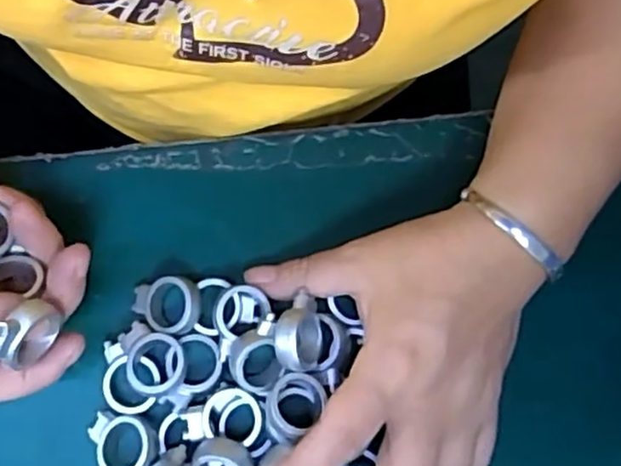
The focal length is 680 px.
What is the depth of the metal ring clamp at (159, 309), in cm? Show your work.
Endpoints: (132, 305), (200, 305)
Physical size: about 3.1 cm
Size in the image = 200 - 132 = 68 px
Distance from the camera = focal length * physical size / size in the image = 680 * 3.1 / 68 = 31.0 cm
